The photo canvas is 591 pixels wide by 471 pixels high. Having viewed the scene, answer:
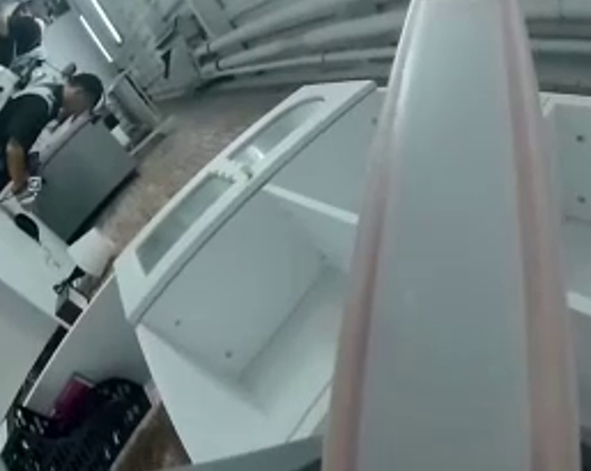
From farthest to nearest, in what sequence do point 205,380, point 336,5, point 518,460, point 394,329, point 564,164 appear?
point 336,5, point 205,380, point 564,164, point 394,329, point 518,460

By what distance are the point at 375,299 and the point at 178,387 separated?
487mm

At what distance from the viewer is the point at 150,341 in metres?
0.573

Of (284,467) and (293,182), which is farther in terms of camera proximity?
(293,182)

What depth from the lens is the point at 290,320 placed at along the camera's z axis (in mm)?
751

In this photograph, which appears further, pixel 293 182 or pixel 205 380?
pixel 293 182

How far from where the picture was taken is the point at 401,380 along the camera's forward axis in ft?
0.202

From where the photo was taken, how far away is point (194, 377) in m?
0.566

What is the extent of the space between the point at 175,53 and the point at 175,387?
3.918 meters

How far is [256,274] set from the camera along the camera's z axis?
70.7cm

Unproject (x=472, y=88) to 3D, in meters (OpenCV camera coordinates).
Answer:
(0.048, -0.045, 0.089)

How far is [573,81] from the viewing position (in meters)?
0.835

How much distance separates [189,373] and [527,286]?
593 mm

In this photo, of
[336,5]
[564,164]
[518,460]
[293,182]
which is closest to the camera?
[518,460]

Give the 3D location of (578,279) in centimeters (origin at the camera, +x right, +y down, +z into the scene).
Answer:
(42.4, 6.7, 40.9)

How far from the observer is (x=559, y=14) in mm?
696

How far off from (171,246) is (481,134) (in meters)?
0.697

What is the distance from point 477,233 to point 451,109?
1.60 inches

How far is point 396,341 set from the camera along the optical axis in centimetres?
6.6

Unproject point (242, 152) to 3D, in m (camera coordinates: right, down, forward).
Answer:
(-0.125, -0.187, 0.852)

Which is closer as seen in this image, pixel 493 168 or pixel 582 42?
pixel 493 168

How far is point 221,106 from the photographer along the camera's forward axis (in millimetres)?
2863

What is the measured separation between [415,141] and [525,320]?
0.053m
